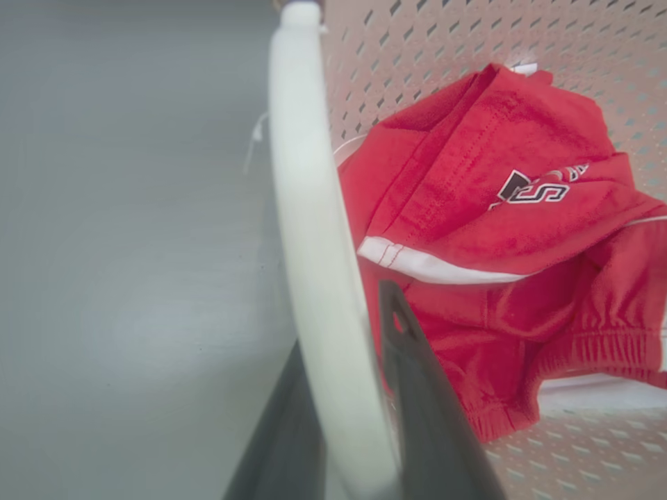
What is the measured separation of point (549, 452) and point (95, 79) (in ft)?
1.133

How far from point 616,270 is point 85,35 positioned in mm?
347

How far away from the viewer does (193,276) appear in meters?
0.234

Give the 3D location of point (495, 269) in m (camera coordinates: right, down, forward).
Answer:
(0.075, 0.009, 0.150)

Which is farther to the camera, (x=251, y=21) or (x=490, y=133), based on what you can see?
(x=251, y=21)

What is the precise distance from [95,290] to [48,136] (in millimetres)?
104

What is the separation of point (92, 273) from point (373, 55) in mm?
210

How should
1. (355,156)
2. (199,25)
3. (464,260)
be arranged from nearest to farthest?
(464,260) < (355,156) < (199,25)

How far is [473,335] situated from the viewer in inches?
6.60

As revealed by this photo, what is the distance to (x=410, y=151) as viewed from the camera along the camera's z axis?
18.8 cm

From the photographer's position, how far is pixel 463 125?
0.547ft

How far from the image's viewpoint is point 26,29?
23.9cm

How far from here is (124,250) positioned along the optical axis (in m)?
0.230

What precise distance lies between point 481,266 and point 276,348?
149mm

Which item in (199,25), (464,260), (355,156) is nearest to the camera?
(464,260)

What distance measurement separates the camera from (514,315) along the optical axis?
0.159 meters

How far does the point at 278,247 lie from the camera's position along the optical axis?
0.244 metres

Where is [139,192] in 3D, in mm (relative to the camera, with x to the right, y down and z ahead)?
(-126, -38, 236)

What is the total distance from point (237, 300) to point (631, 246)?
0.223 m

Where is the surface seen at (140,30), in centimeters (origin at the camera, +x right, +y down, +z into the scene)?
(-13.4, -15.3, 25.1)

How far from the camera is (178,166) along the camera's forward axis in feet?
0.795

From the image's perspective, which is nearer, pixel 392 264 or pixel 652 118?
pixel 392 264

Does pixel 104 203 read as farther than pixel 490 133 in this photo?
Yes
